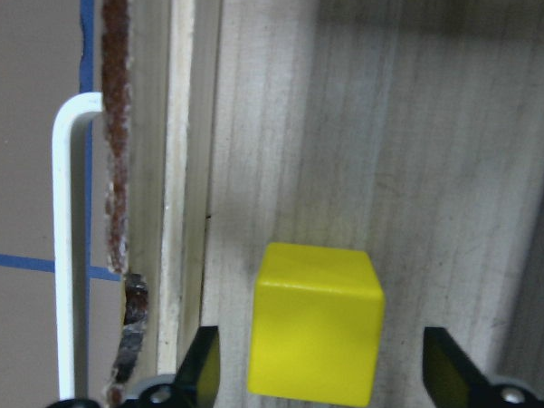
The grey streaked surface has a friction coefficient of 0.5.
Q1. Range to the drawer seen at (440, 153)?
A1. It's 187 mm away.

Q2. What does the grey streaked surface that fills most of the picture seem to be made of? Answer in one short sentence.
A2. It seems to be made of wood.

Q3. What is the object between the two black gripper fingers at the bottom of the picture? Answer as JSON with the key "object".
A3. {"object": "yellow block"}

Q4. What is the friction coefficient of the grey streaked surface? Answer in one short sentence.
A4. Its friction coefficient is 0.5.

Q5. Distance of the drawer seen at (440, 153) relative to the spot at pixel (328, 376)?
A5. Approximately 106 mm.

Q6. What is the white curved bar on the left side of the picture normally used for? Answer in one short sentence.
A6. It is a handle, used for pulling something open or pushing it shut.

